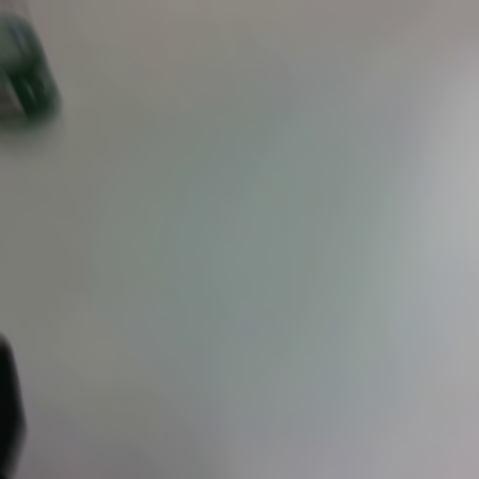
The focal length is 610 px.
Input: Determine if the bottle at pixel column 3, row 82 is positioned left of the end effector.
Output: Yes
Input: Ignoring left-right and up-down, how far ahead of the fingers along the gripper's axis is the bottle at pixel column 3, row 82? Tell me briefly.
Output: 31.3 centimeters more.
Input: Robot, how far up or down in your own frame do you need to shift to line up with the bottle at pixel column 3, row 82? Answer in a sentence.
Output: Move 1.4 centimeters up.
